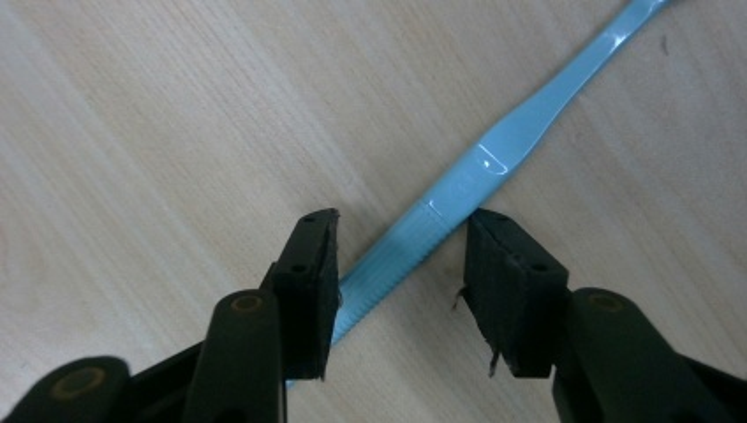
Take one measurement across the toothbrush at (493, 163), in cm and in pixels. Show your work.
Real size ≈ 1.2 cm
Edge pixels: (475, 145), (506, 176)
Size in the image = √((506 - 475)² + (176 - 145)²) = 44 px
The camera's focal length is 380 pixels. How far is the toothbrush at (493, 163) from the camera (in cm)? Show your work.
Depth = focal length × real size / size in the image = 380 × 1.2 / 44 = 10.4 cm
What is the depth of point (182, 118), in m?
0.111
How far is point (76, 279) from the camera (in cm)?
12.8
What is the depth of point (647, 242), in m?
0.102
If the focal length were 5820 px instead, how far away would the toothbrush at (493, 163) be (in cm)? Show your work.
Depth = focal length × real size / size in the image = 5820 × 1.2 / 44 = 158.7 cm
